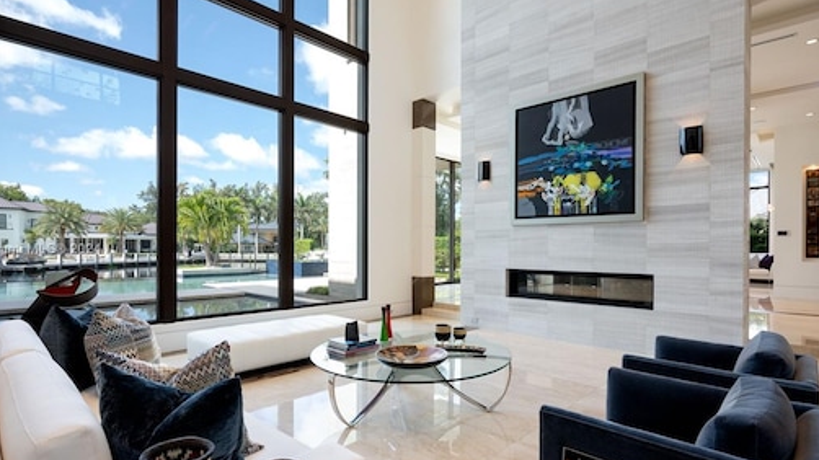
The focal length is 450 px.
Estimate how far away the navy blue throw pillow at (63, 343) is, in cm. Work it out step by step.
Edge pixels: (82, 306), (82, 391)
Physical span ≈ 40.0 cm
Span in the image = 391 - 306 = 85 px
Depth = focal length · physical span / span in the image = 450 · 40.0 / 85 = 211.8 cm
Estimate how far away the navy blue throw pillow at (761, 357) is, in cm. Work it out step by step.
Edge pixels: (734, 366), (795, 366)
Physical span ≈ 26.4 cm
Span in the image = 795 - 734 = 61 px
Depth = focal length · physical span / span in the image = 450 · 26.4 / 61 = 194.8 cm
